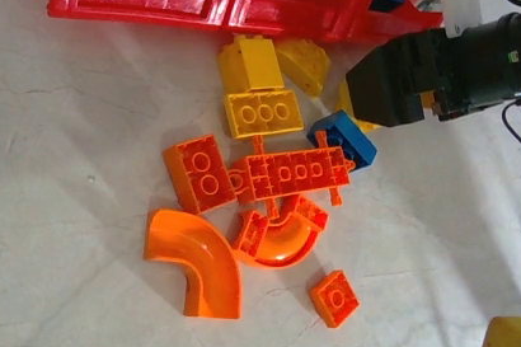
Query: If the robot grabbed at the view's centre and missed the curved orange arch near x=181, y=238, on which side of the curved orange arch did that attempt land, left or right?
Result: right
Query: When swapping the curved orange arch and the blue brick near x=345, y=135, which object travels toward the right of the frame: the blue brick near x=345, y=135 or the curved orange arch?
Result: the curved orange arch
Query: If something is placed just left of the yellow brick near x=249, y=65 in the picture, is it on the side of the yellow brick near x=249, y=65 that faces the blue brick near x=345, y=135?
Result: no
